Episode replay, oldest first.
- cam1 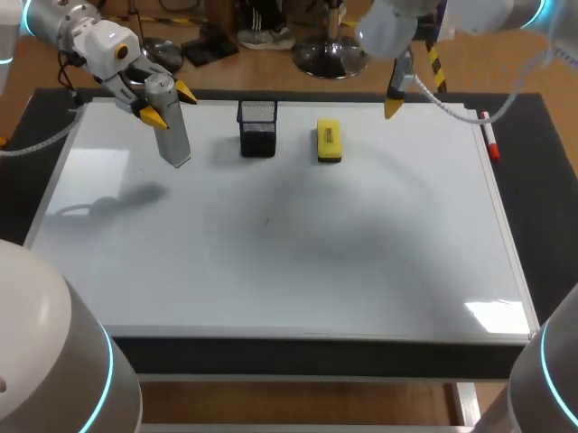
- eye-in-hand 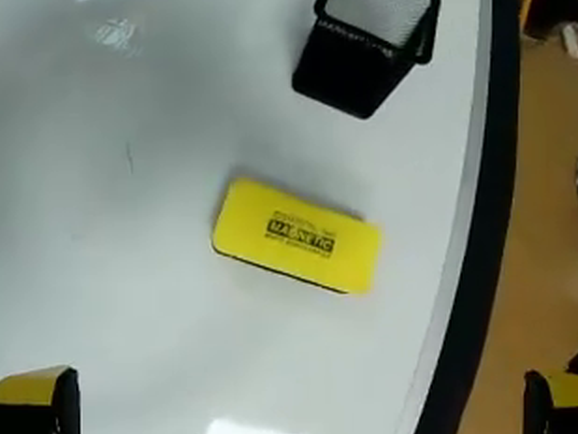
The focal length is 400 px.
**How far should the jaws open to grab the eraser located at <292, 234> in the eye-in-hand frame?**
49 millimetres

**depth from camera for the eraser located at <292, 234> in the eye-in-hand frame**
256 millimetres

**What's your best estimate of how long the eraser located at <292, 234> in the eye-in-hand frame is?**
111 millimetres

